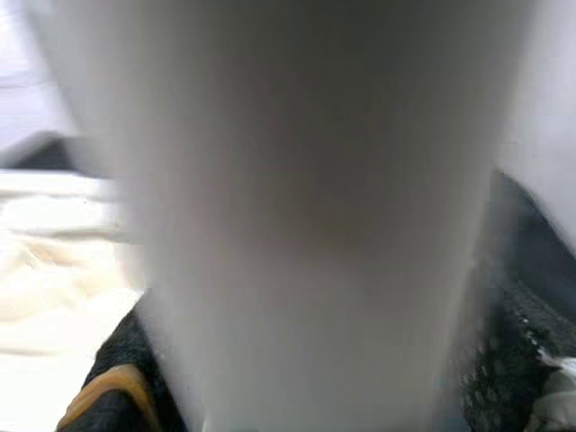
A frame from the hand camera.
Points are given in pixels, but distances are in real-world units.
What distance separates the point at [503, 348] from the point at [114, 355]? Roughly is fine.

Around 0.07m.

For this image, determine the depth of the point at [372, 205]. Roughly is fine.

Around 0.05m.

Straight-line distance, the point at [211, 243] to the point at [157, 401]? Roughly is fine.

Around 0.03m.

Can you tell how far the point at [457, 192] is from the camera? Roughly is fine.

Around 0.05m.

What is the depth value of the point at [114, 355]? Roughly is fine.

Around 0.07m.

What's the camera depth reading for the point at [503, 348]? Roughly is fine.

Around 0.06m.

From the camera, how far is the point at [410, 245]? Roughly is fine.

Around 0.05m.

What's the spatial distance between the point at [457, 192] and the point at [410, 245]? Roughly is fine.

Around 0.01m.

